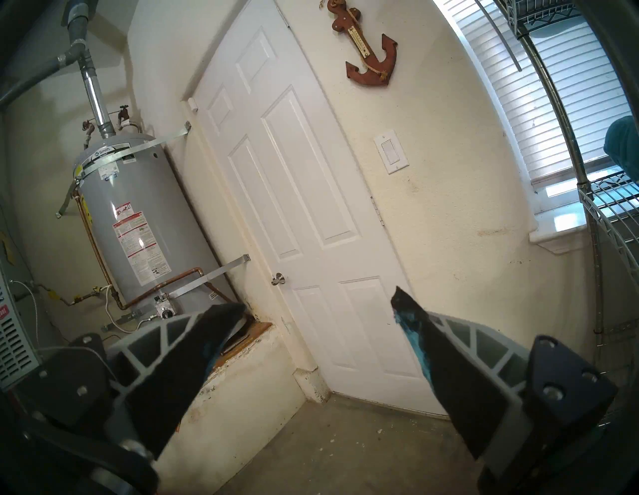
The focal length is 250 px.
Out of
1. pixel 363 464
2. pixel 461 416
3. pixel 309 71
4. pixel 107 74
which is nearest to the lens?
pixel 461 416

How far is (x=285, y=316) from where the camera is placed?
1463 mm

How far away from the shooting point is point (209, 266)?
4.963 feet

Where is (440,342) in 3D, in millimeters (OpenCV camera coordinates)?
(43, 35, 78)

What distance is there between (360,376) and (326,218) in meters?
0.89

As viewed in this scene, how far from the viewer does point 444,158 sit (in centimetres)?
60.4

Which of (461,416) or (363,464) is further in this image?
(363,464)

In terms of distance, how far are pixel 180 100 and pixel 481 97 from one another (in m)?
1.52

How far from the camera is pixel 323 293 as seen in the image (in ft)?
3.91

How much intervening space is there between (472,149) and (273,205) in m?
0.87

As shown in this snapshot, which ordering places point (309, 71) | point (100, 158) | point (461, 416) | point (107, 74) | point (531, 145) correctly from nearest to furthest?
point (461, 416) < point (531, 145) < point (309, 71) < point (100, 158) < point (107, 74)

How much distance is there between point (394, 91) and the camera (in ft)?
2.02

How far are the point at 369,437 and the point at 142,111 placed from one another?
2.77m

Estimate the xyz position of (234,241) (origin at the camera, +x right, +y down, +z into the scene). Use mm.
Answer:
(-507, 1, 1487)

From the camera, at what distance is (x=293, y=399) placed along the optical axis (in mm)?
1499

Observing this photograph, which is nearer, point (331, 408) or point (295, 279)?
point (295, 279)

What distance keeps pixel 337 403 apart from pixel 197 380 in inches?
65.84

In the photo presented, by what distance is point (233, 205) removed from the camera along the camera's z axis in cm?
139.5

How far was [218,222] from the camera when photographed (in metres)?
1.52

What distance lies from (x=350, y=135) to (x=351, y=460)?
1.42 metres

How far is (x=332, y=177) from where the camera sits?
35.74 inches

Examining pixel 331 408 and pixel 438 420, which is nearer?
pixel 438 420

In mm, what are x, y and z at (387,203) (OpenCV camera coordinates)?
(227, -120, 764)
